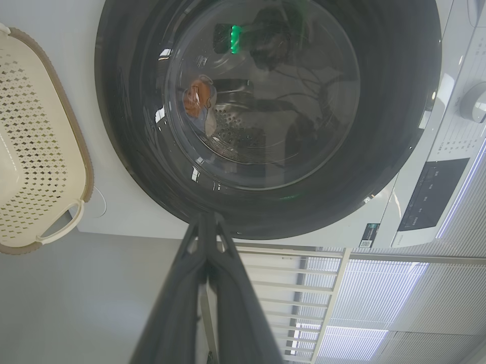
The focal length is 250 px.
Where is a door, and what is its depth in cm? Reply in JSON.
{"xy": [132, 151], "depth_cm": 37.7}
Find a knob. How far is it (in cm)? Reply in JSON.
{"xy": [480, 100], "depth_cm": 31.8}
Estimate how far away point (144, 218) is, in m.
0.51
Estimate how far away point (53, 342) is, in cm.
51.5
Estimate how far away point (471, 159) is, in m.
0.38
